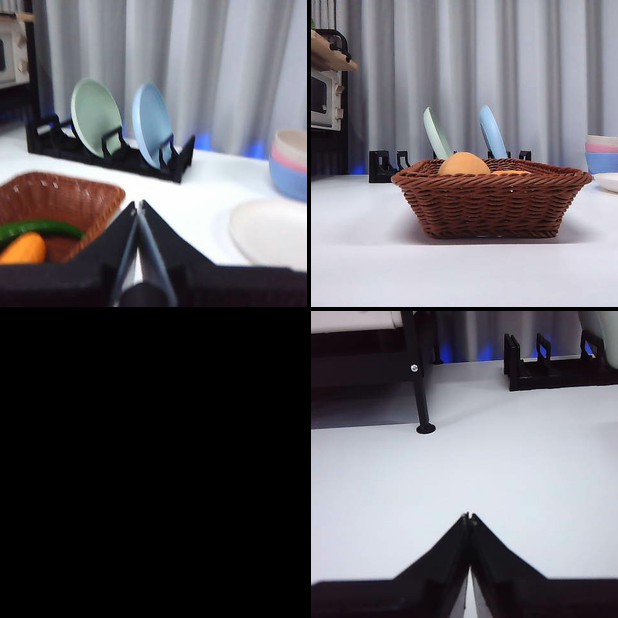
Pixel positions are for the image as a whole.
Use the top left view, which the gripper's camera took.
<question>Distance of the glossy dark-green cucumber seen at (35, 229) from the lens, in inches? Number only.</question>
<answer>15.7</answer>
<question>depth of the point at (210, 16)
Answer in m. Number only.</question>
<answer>0.761</answer>
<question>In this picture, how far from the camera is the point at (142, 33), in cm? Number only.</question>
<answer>79.5</answer>
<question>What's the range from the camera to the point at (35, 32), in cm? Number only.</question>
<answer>88.7</answer>
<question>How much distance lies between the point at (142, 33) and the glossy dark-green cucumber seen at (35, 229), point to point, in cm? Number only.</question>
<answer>60.5</answer>
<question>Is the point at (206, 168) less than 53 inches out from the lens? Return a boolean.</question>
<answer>True</answer>
